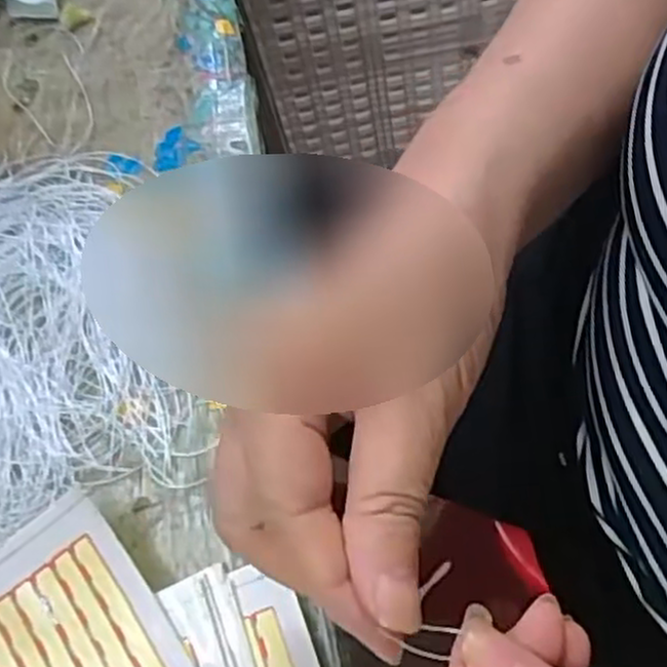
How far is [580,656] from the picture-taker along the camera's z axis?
0.701ft

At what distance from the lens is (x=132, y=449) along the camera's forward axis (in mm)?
332

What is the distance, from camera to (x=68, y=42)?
0.440 metres

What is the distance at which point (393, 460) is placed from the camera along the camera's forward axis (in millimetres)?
192

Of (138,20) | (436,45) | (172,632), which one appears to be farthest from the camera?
(436,45)

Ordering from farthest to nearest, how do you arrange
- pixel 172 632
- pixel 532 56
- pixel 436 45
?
1. pixel 436 45
2. pixel 172 632
3. pixel 532 56

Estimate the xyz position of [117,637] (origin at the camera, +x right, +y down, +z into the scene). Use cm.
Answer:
(-7.9, 11.1, 29.3)

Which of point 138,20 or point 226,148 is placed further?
point 138,20

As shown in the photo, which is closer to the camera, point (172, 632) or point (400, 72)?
point (172, 632)

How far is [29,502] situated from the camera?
1.065 feet

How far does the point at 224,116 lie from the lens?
1.327 ft

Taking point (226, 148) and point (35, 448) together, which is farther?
point (226, 148)

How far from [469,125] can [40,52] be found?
0.312m

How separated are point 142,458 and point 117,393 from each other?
0.032m

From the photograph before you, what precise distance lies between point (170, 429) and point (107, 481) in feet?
0.108

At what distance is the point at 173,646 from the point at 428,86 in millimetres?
583

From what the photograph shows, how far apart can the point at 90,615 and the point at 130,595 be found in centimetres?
1.6

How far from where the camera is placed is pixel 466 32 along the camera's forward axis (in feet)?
2.204

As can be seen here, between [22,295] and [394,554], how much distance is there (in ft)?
0.831

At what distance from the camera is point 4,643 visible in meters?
0.298

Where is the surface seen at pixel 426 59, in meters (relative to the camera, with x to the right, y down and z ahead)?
(0.085, -0.251, 0.695)

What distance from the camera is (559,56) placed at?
0.249m

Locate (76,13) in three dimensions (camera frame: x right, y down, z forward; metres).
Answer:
(-0.147, -0.184, 0.448)
